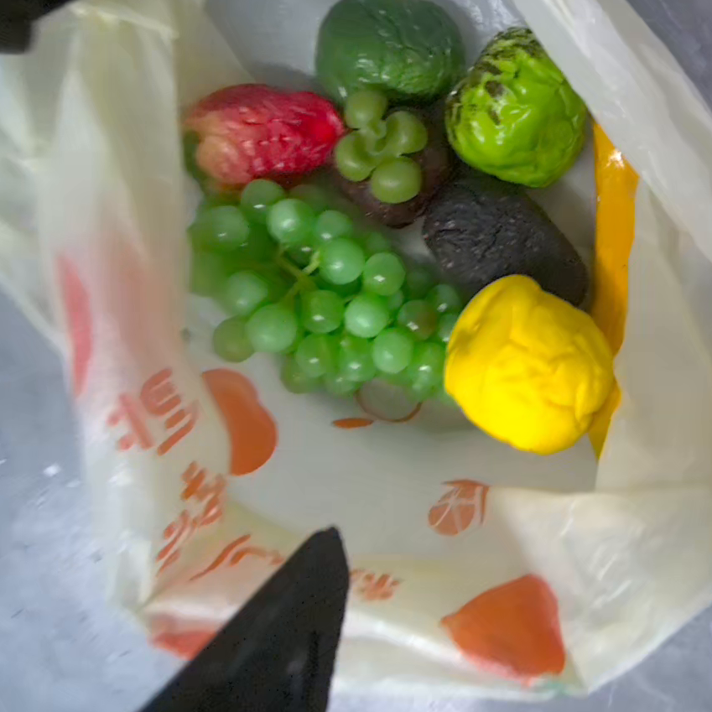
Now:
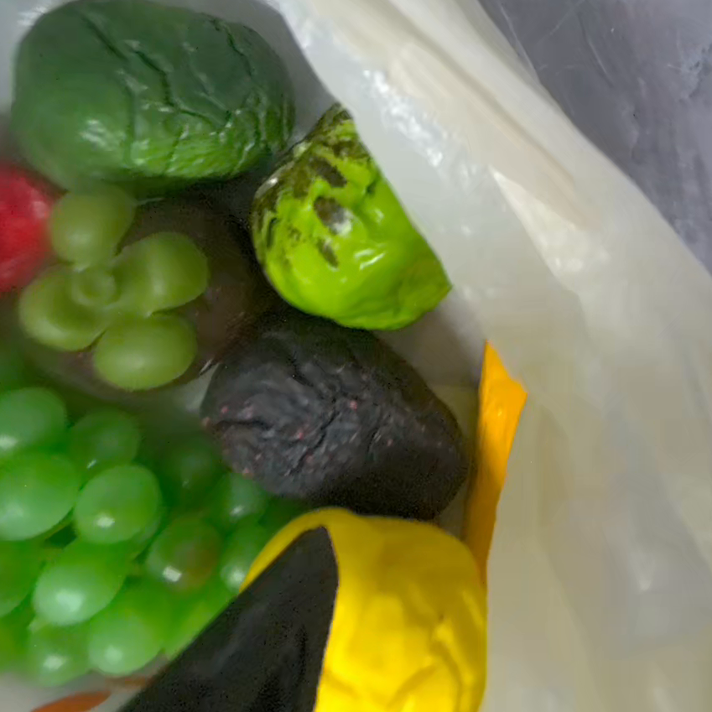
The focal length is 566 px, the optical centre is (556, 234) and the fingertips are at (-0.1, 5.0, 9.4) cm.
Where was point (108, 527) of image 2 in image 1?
[381, 282]
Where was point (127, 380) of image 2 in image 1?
[386, 195]
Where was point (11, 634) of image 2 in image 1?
[331, 347]
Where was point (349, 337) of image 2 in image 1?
[506, 186]
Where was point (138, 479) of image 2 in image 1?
[394, 260]
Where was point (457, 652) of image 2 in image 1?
[589, 353]
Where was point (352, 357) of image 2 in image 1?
[509, 193]
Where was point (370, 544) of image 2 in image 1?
[531, 282]
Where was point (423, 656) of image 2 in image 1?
[568, 345]
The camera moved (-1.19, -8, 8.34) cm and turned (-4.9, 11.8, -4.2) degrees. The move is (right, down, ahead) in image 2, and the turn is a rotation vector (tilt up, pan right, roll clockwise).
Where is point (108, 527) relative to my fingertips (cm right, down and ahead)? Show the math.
Same point in image 1: (381, 282)
Lens distortion: small
Corrected for the turn = (381, 282) rotated by (4.9, -11.8, 4.2) degrees = (242, 217)
Disparity in y = 217 − 527 = -310 px
Pixels from centre = 217 − 234 = -17 px
Depth = (focal length × move down − pixels from centre × move ahead) / disparity = (566 × (-8) − (-17) × 8.34) / (-310) = (-4528 − (-141.78)) / (-310) = -4386.22 / (-310) = 14.1 cm
Right of the camera ≈ -11.3 cm
Down from the camera ≈ 6.9 cm
From the fingertips = (right, down, depth) − fingertips = (-11.3, 6.9, 14.1) − (-0.1, 5.0, 9.4) = (-11.2, 1.9, 4.7) cm
Would the fingertips close on that exact spot? no
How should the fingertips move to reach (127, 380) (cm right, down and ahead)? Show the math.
Same point in image 1: (386, 195)
Lens distortion: small
Corrected for the turn = (386, 195) rotated by (4.9, -11.8, 4.2) degrees = (251, 122)
Disparity in y = 122 − 380 = -258 px
Pixels from centre = 122 − 234 = -112 px
Depth = (focal length × move down − pixels from centre × move ahead) / disparity = (566 × (-8) − (-112) × 8.34) / (-258) = (-4528 − (-934.08)) / (-258) = -3593.92 / (-258) = 13.9 cm
Right of the camera ≈ -10.7 cm
Down from the camera ≈ 3.4 cm
From the fingertips = (right, down, depth) − fingertips = (-10.7, 3.4, 13.9) − (-0.1, 5.0, 9.4) = (-10.6, -1.6, 4.5) cm
Would the fingertips close on that exact spot? no
